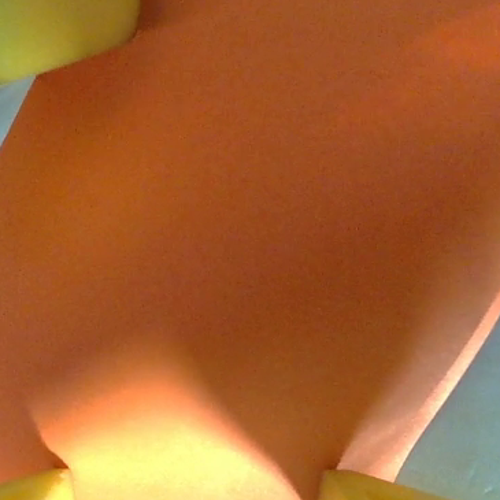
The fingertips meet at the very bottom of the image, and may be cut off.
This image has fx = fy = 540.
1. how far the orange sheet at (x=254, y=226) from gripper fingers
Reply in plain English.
48 millimetres from the fingertips.
